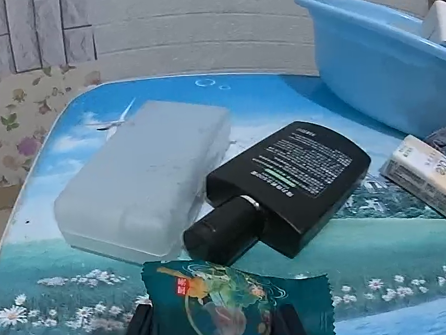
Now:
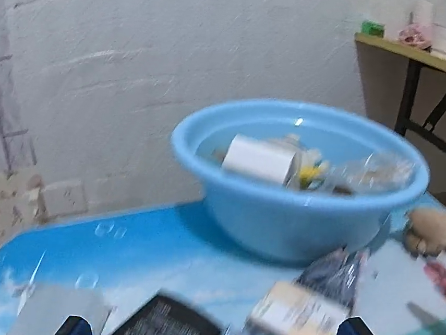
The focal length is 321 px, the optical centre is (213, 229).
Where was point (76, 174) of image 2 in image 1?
[139, 72]
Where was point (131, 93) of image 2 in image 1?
out of view
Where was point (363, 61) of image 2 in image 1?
hidden
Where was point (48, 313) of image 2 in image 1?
[164, 124]
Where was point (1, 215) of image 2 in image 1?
[51, 112]
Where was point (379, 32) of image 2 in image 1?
out of view
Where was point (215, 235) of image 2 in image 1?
[328, 102]
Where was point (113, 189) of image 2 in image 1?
hidden
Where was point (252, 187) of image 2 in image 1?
[400, 30]
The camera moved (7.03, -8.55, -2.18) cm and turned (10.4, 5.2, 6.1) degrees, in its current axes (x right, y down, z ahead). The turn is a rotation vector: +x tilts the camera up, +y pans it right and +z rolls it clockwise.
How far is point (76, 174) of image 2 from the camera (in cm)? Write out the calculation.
Same point in image 1: (139, 72)
Lens distortion: too large to triangulate
Depth ~ 76.0 cm
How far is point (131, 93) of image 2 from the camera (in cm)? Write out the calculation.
Same point in image 1: out of view, so can't triangulate
Depth ~ 68.3 cm
